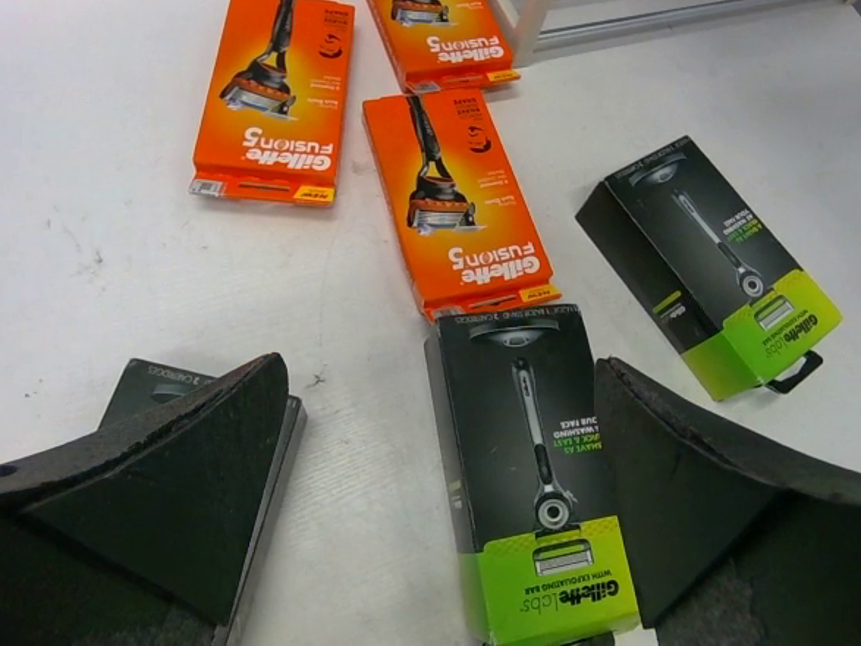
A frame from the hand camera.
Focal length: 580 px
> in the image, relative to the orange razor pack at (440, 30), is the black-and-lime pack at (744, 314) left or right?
right
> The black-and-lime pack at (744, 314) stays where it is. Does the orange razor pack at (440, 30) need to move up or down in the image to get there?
down
